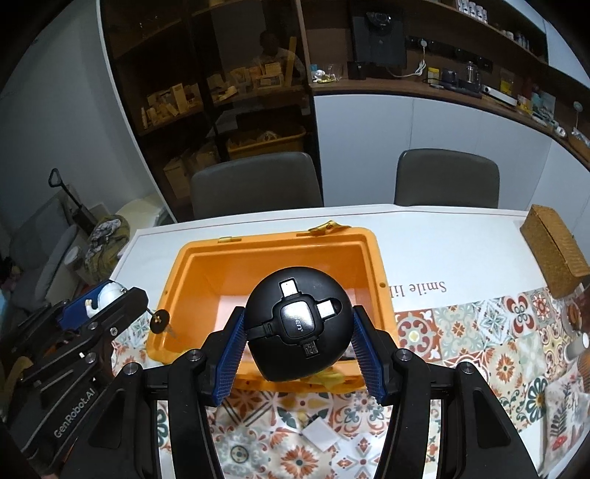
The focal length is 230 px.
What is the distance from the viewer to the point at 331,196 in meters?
0.99

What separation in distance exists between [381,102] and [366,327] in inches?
34.49

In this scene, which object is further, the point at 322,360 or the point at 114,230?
the point at 114,230

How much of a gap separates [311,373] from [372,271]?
19.1cm

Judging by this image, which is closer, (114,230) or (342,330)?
(342,330)

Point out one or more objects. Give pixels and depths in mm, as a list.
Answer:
- black round adapter (299,324): 97 mm
- white counter (461,240): 448 mm
- orange bin (372,258): 272 mm

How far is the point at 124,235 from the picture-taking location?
1039 millimetres

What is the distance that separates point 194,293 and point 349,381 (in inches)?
10.28

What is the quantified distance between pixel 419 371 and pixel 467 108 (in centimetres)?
110.6

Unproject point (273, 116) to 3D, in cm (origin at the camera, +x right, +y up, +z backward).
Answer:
(-13.8, 75.4, -108.6)

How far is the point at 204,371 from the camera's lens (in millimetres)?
68

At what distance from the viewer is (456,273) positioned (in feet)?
1.29

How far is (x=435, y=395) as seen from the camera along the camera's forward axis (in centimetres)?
6.0

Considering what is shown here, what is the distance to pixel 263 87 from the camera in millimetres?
785

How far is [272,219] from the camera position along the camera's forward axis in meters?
0.57

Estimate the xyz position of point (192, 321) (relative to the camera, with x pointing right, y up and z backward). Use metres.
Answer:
(-0.165, -0.105, -0.316)

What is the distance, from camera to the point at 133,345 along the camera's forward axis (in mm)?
374

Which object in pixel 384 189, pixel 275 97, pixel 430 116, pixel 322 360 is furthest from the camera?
pixel 275 97
